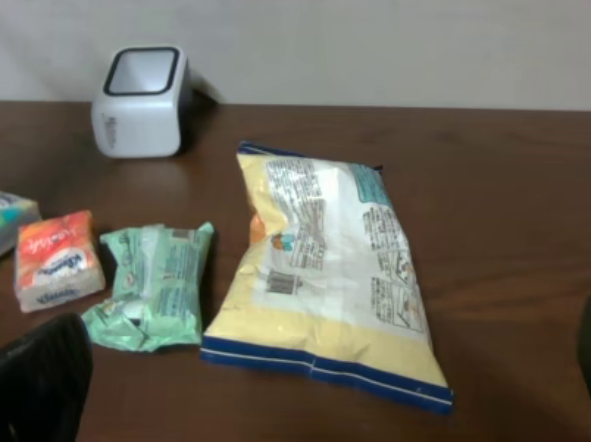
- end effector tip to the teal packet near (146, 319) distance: 214 mm
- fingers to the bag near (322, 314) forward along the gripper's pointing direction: 122 mm
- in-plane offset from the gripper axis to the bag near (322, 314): left 1 mm; down 96 mm
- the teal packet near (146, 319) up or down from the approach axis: down
